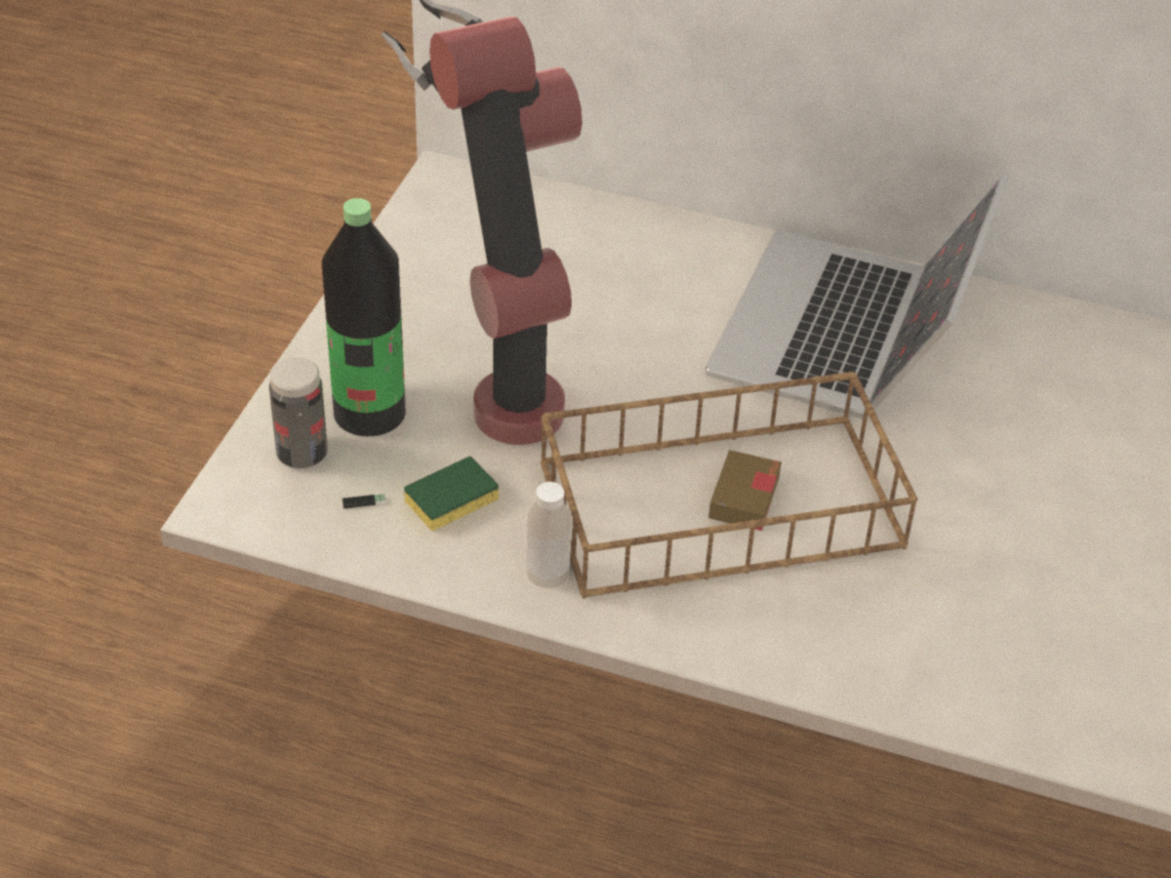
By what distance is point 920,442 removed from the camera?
233.3 centimetres

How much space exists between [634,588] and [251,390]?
4.329 feet

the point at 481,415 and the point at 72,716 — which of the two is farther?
the point at 72,716

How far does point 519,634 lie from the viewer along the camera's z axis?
6.898 ft

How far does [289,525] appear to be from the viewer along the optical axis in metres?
2.20

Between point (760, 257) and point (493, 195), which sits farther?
point (760, 257)

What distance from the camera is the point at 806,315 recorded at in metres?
2.48

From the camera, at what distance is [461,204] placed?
2.65 meters

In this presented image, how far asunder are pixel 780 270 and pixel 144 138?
1724 mm

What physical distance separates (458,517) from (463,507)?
1.4 centimetres

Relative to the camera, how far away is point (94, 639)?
2.87 metres

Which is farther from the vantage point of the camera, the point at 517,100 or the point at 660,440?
the point at 660,440

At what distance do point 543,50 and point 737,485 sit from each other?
0.70m

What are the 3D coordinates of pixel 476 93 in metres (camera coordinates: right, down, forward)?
(-0.118, -0.375, 2.084)

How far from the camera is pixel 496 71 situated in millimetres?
2078

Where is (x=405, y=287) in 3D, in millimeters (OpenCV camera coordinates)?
(-236, -199, 2514)

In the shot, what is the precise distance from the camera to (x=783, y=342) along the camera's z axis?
8.005ft
